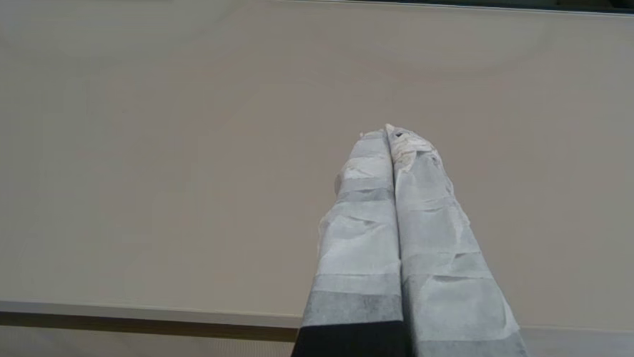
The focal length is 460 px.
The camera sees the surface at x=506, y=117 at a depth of 29 cm.
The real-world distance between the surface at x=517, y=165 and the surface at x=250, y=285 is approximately 17 cm.
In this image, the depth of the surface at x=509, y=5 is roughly 35 cm.
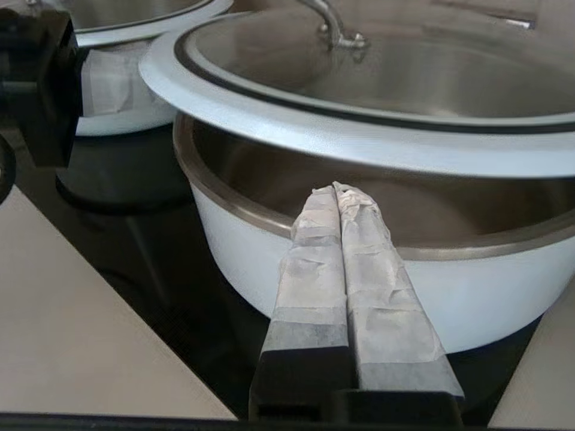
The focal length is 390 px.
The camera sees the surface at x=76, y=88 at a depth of 23 cm.
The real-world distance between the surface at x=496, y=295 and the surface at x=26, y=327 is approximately 33 cm.
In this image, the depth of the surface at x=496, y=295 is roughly 20 cm.
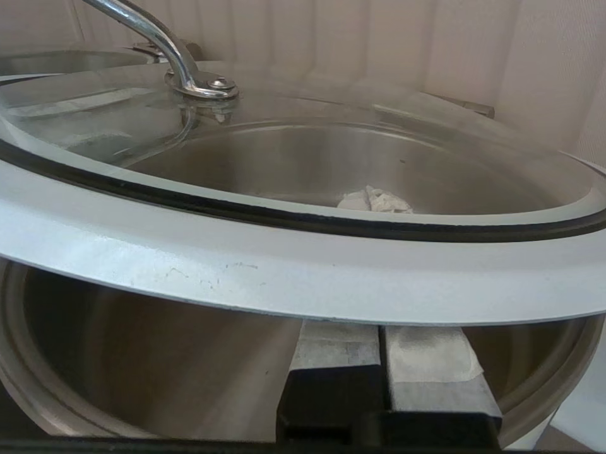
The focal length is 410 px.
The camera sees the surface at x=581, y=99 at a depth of 32 cm.
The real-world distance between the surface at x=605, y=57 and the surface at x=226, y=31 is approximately 49 cm.
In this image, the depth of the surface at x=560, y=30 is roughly 32 cm.
